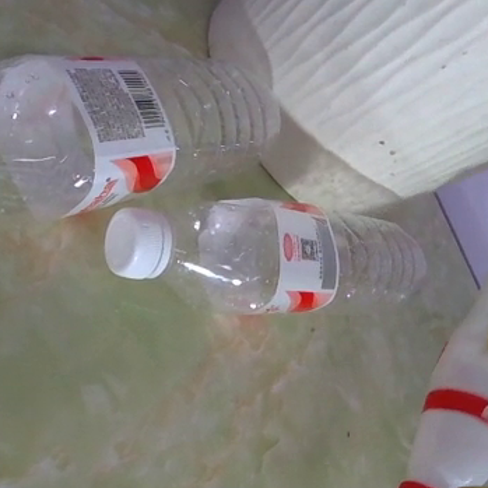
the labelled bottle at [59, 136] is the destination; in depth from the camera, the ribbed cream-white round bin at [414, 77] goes closer
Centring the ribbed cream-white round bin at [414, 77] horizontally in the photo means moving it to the left.
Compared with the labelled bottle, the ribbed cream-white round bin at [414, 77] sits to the right in the photo.
